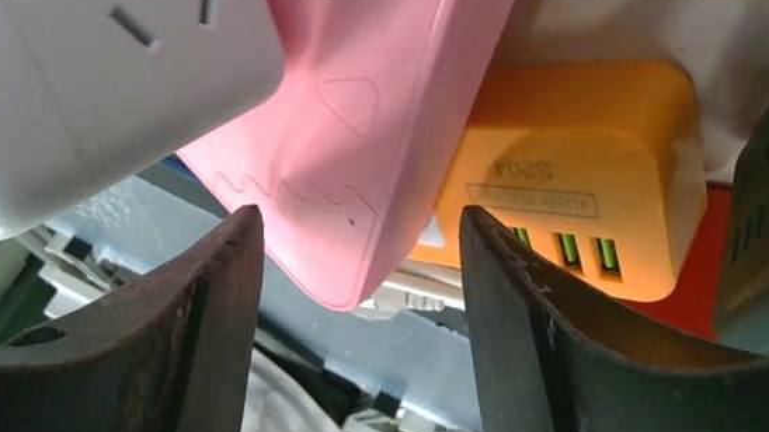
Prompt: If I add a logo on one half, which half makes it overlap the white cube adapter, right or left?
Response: left

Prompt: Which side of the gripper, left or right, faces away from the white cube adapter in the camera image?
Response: right

